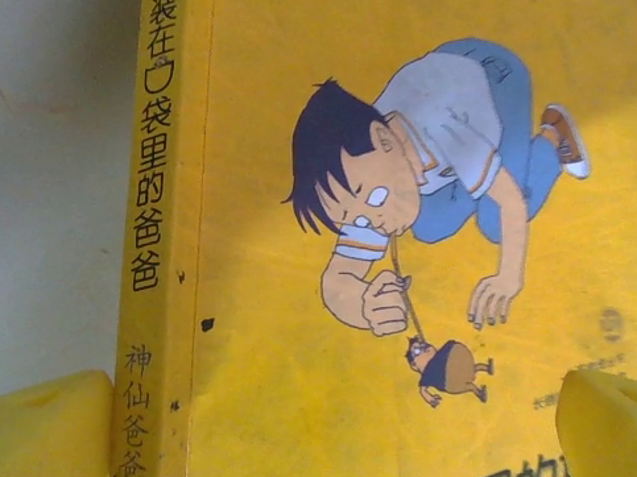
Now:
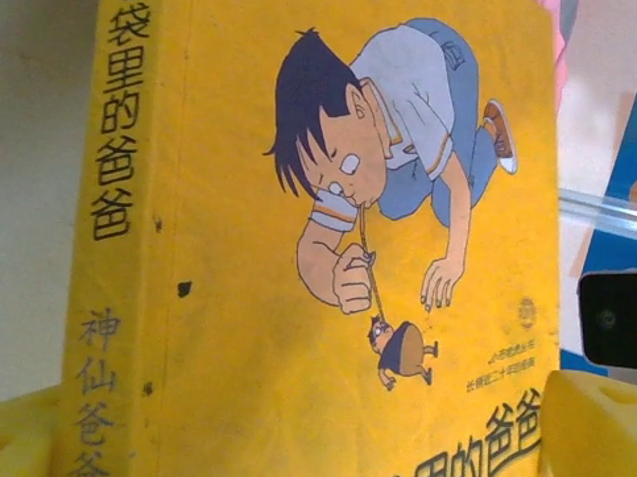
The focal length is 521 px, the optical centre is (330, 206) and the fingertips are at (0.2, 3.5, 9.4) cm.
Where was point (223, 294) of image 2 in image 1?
[246, 326]
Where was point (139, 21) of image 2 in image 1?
[163, 112]
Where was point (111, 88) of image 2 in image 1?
[143, 169]
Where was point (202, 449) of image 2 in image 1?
[228, 453]
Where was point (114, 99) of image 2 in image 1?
[145, 178]
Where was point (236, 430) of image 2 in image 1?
[262, 438]
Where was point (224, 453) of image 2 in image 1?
[250, 457]
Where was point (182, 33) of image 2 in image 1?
[200, 115]
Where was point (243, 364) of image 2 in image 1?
[267, 383]
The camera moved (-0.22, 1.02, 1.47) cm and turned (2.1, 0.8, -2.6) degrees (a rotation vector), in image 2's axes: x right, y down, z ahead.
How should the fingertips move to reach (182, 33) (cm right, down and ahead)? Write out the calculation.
Same point in image 1: (200, 115)
Lens distortion: small
With the camera's turn undone = (200, 115) rotated by (-2.1, -0.8, 2.6) degrees = (197, 128)
Shift in y = 128 − 33 = 95 px
Pixels from centre = 128 − 206 = -78 px
Depth = (focal length × move down − pixels from centre × move ahead) ÷ shift = (521 × 1.02 − (-78) × 1.47) ÷ 95 = (531.42 − (-114.66)) ÷ 95 = 646.08 ÷ 95 = 6.8 cm
Right of the camera = (x − centre x) × depth ÷ focal length = (182 − 330) × 6.8 ÷ 521 = -1.9 cm
Down from the camera = (y − centre y) × depth ÷ focal length = (33 − 206) × 6.8 ÷ 521 = -2.3 cm
Offset = (right, down, depth) − fingertips = (-1.9, -2.3, 6.8) − (0.2, 3.5, 9.4) = (-2.1, -5.8, -2.6) cm
Between the fingers? no
